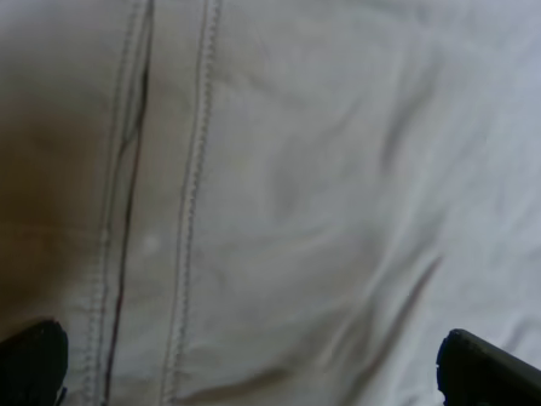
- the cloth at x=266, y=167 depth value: 149 mm
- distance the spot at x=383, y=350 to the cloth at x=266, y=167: 97 mm
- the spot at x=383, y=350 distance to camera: 175 mm
